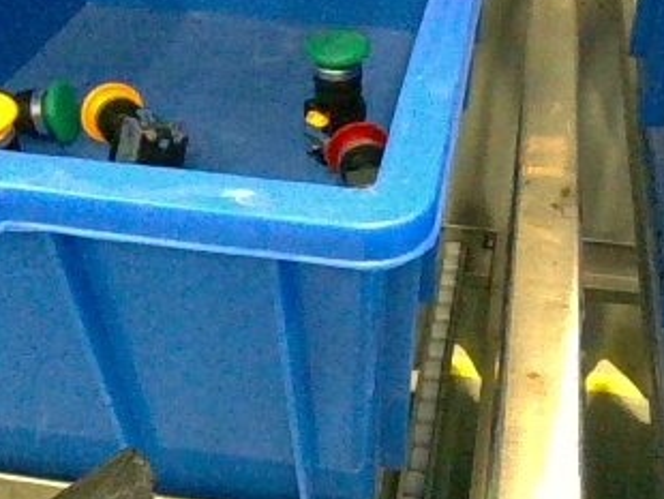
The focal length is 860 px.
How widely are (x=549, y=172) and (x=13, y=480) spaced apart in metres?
0.296

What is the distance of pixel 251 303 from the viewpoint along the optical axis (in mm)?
260

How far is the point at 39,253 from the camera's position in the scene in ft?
0.851

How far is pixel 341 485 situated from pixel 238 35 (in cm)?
45.4

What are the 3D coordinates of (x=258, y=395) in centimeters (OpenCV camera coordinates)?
(-2.5, 5.0, 29.5)

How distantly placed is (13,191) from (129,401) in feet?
0.332

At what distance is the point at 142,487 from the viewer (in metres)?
0.097

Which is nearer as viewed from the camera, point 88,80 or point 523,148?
point 523,148

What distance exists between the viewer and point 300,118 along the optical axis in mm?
593

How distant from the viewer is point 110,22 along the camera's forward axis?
2.325 feet

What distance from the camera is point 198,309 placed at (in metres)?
0.267

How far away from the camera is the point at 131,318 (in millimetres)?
276

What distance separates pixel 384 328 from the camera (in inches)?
10.76

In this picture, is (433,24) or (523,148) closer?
(433,24)

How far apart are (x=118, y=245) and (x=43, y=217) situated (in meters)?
0.023

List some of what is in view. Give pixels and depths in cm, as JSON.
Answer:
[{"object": "orange-yellow button", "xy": [114, 110], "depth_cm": 55.5}, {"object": "upright green button", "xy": [335, 54], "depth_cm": 55.8}, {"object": "rail", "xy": [542, 315], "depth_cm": 37.2}, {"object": "red button", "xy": [354, 138], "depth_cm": 53.0}, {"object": "supply crate", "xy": [168, 221], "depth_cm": 23.1}]

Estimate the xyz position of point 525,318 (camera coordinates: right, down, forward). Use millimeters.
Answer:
(86, 30, 370)

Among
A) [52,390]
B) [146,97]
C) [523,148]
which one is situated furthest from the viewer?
[146,97]
